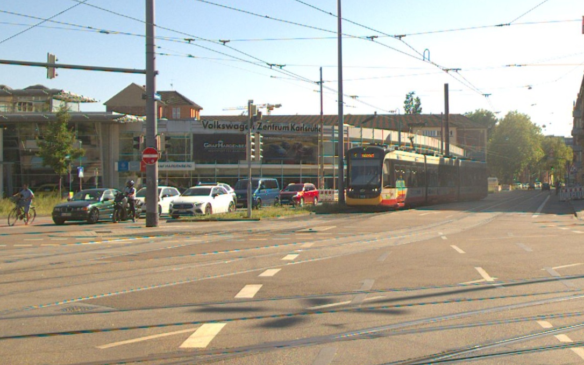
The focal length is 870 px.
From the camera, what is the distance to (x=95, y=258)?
1841 centimetres

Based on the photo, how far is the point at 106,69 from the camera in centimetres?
3215

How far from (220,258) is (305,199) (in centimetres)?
3207

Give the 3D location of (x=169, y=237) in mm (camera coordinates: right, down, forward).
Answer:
(-3417, 1476, 24928)

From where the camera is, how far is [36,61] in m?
33.2

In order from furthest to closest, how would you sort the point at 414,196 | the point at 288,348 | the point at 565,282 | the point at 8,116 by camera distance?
the point at 8,116, the point at 414,196, the point at 565,282, the point at 288,348

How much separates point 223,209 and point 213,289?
25999mm

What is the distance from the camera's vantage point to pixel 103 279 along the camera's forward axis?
14187mm

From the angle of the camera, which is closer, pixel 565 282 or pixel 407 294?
pixel 407 294

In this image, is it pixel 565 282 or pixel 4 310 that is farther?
pixel 565 282

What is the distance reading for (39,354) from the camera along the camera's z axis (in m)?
7.96

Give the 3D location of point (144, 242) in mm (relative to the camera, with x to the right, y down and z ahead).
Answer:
(-3829, 1480, 23215)

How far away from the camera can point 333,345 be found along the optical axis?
8.01 meters

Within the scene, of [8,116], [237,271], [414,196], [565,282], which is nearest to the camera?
[565,282]

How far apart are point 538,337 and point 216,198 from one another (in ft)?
111

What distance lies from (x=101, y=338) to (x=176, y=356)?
4.14ft

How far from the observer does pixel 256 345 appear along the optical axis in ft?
26.9

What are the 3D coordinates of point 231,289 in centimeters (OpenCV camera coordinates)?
(-84, 143, 1237)

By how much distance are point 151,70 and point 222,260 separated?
51.1ft

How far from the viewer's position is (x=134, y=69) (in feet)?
105

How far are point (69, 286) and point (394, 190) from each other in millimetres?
35513

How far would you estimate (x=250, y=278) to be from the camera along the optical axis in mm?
13659

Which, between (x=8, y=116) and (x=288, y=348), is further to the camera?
(x=8, y=116)
